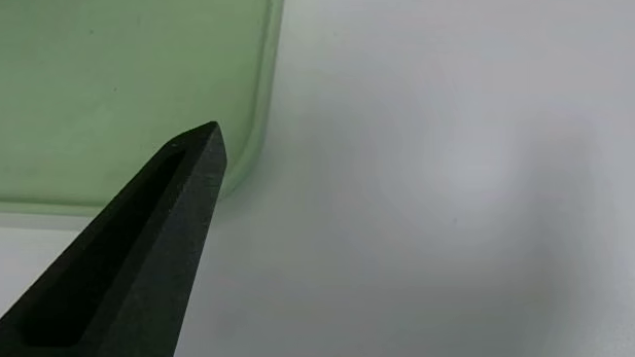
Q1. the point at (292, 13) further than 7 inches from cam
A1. yes

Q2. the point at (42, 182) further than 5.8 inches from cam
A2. yes

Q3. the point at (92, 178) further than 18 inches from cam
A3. no

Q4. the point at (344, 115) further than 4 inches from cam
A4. yes

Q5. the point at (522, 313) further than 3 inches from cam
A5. yes

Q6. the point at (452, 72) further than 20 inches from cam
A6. no

